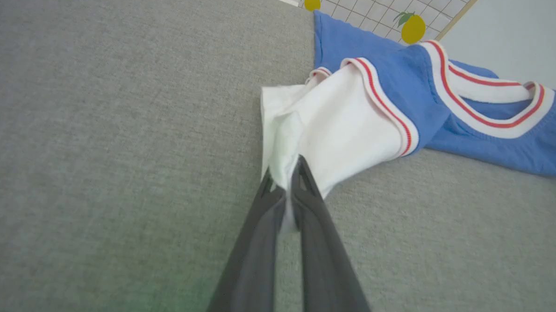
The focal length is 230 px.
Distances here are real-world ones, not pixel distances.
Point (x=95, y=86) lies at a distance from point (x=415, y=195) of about 20.7 cm.
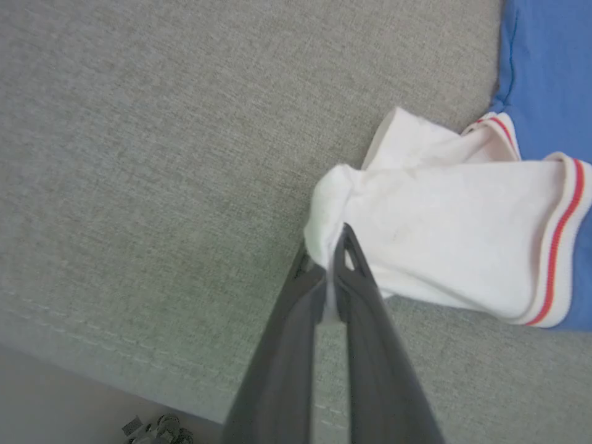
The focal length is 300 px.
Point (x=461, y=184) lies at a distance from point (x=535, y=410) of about 11.5 cm.
